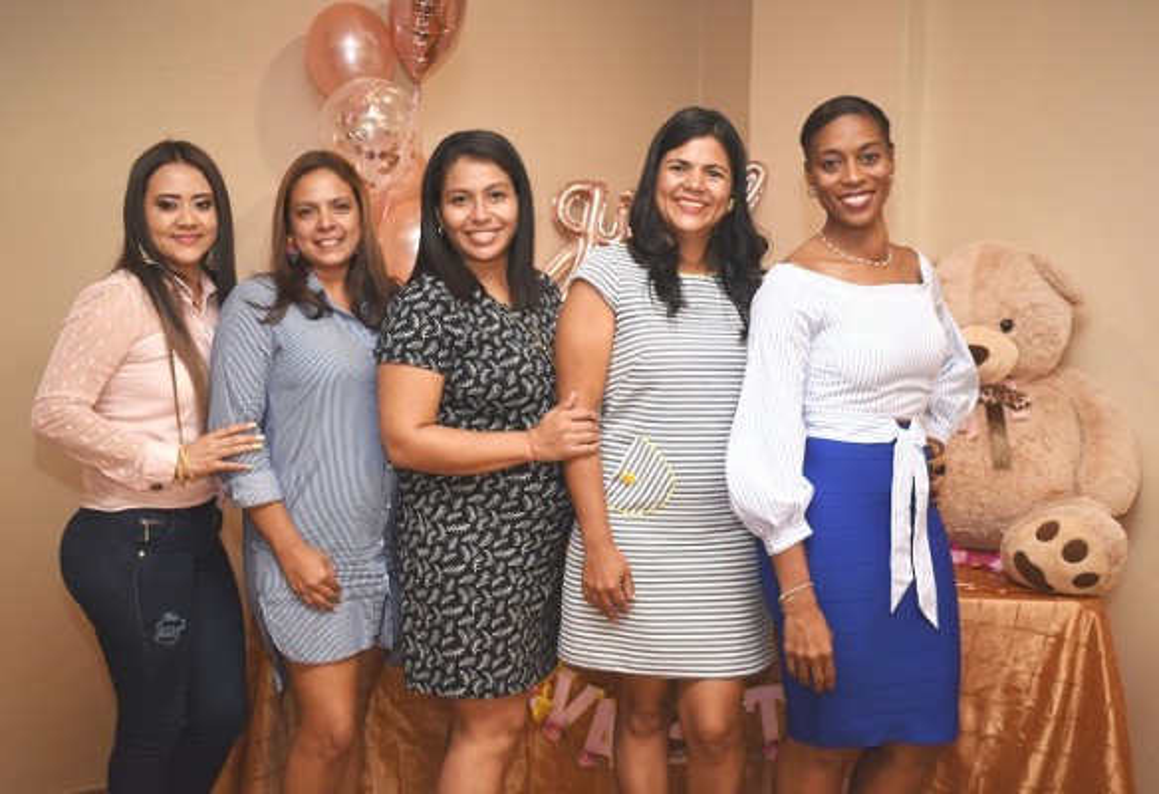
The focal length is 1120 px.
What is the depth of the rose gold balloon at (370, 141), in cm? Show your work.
Opposite edges: (376, 78), (376, 190)
Physical size ≈ 27.5 cm
Size in pixels = 190 - 78 = 112 px
Distance from the camera = focal length × physical size / size in pixels = 1120 × 27.5 / 112 = 275.0 cm
